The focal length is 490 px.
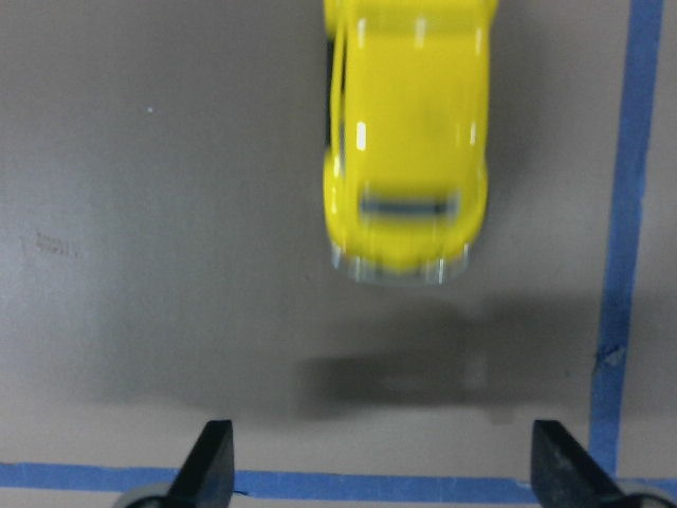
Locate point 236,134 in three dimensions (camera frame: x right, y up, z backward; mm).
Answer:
(-35, 39, -162)

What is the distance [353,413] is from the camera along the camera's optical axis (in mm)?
174

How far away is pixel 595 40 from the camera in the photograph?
0.510 ft

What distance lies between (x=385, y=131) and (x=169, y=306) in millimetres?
98

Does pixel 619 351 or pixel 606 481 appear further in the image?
pixel 619 351

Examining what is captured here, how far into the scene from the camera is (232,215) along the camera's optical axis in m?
0.165

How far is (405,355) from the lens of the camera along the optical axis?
0.170 m

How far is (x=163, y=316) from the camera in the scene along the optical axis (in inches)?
6.70

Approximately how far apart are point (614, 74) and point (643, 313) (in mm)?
81

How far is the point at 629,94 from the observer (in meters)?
0.158

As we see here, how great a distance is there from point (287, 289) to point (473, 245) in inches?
2.57

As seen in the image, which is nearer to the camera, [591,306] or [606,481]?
[606,481]

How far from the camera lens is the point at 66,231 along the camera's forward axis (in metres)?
0.167

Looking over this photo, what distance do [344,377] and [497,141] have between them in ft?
0.313

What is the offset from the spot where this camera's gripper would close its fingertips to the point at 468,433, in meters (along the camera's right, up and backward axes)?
(0.033, -0.006, -0.014)

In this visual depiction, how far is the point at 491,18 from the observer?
0.451ft

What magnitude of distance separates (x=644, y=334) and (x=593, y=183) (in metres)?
0.056

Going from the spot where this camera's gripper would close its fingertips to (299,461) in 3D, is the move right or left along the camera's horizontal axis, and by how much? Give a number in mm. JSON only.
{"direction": "left", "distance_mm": 27}

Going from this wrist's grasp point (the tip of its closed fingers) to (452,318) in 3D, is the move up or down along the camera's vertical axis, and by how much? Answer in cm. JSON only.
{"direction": "up", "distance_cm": 3.6}

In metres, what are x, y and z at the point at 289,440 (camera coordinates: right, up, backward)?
(-0.019, -0.067, -0.176)

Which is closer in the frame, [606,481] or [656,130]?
[606,481]

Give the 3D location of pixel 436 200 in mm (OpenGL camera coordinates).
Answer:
(24, 13, -125)

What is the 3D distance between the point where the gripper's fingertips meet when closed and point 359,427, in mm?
16

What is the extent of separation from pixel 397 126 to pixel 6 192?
13.5cm

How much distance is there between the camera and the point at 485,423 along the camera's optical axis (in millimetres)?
174
